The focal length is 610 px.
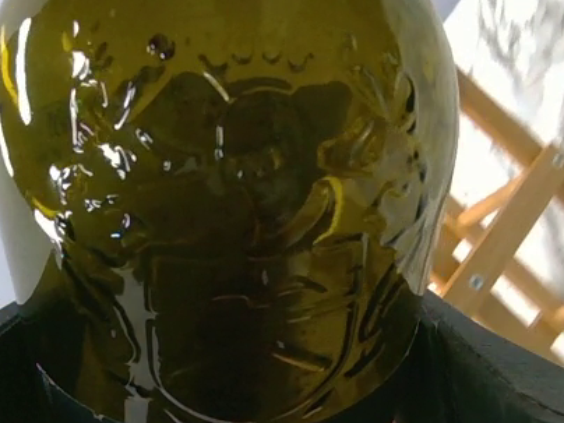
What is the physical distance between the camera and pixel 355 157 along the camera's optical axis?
0.073 metres

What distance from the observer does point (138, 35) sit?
0.064m

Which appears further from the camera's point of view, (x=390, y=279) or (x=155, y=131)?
(x=390, y=279)

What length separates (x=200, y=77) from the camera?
0.215ft

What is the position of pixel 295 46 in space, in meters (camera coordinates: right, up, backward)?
(0.001, 0.018, -0.068)

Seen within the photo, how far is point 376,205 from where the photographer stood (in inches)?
3.06

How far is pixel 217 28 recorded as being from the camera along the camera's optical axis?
0.066 meters

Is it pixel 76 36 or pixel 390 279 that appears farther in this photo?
pixel 390 279

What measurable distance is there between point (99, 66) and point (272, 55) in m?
0.019

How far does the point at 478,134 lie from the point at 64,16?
59.6cm

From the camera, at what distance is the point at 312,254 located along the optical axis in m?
0.075

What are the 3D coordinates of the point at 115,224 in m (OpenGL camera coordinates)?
(-0.019, -0.001, -0.069)

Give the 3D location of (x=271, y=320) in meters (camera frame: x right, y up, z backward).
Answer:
(-0.001, -0.014, -0.076)

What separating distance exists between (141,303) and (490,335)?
2.50 inches

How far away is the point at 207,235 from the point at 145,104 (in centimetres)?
1.7

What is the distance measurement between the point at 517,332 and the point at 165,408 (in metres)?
0.302

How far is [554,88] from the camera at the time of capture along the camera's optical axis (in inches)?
20.03

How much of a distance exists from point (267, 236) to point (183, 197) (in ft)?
0.036

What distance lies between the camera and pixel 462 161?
64.3cm

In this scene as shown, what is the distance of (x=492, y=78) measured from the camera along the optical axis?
0.594 m
